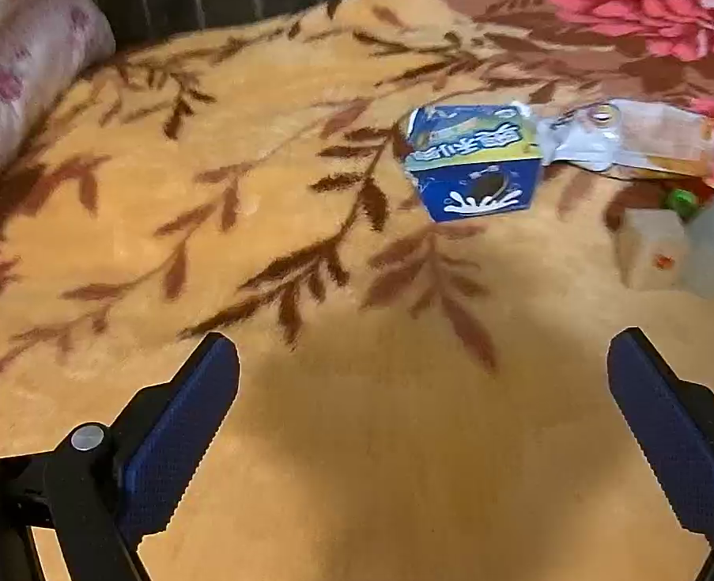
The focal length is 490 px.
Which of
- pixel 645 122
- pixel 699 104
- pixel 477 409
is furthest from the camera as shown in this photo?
pixel 699 104

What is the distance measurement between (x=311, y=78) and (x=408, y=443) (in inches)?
14.78

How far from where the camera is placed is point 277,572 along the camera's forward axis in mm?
160

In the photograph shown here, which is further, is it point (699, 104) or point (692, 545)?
point (699, 104)

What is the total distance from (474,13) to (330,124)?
30.6 centimetres

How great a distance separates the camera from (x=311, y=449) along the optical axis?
0.196 metres

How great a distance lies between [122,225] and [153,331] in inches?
4.48

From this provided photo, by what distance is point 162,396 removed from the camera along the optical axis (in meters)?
0.092

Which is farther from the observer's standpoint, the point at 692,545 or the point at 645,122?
the point at 645,122

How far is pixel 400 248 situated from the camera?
292mm

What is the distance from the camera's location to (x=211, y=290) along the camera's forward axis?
0.281 metres

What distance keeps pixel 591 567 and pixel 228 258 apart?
0.835 feet

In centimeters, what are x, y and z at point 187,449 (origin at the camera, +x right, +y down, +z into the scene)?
(-3.5, 3.3, 9.1)

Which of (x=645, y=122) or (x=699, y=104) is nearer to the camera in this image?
(x=645, y=122)

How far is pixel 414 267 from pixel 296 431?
0.122 m

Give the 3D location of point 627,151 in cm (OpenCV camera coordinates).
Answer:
(18.7, -9.2, 29.0)

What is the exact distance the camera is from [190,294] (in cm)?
28.0

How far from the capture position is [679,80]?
394 millimetres

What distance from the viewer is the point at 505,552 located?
0.153m

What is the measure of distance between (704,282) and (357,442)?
0.209m

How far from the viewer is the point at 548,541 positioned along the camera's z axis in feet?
0.498

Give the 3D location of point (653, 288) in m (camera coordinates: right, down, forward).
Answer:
(0.169, 0.004, 0.244)

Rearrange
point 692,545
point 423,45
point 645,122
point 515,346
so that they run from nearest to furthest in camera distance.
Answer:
point 692,545 < point 515,346 < point 645,122 < point 423,45
